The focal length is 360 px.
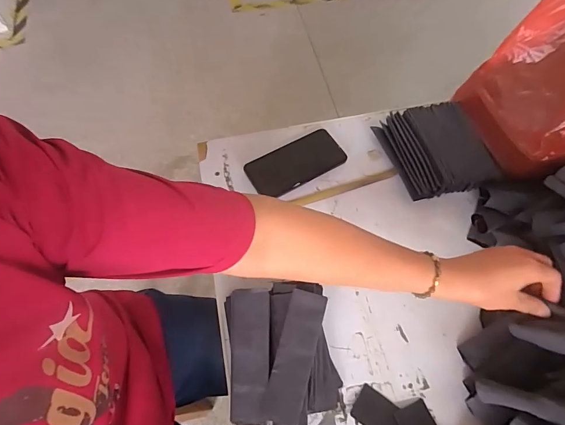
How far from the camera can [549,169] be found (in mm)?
513

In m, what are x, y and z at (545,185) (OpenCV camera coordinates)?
(0.365, -0.038, 0.509)

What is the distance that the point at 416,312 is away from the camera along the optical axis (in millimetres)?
513

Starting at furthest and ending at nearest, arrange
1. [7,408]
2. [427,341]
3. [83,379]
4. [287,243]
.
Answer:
[427,341] > [287,243] > [83,379] > [7,408]

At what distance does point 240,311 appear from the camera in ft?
1.535

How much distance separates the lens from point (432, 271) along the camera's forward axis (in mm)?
392

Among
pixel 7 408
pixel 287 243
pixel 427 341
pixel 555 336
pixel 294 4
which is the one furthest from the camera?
pixel 294 4

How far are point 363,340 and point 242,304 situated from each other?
175 mm

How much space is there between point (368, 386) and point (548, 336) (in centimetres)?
21.5

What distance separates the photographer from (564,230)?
0.468 meters

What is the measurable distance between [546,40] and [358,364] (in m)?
0.512

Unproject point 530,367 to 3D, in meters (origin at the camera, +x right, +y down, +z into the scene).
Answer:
(0.289, 0.180, 0.429)

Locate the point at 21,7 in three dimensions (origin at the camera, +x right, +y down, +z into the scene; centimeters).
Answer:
(-151.8, -118.7, 202.6)

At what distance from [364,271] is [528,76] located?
15.35 inches

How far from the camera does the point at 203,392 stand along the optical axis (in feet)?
1.964

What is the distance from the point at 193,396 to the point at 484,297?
0.471 m

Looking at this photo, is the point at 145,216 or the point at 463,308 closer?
the point at 145,216

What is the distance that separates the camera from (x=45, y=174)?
21.7 cm

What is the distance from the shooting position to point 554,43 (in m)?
0.498

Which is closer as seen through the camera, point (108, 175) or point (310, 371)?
point (108, 175)

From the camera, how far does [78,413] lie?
26.2 centimetres

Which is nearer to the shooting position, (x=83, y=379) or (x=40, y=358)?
(x=40, y=358)

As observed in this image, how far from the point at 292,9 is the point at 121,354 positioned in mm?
2138
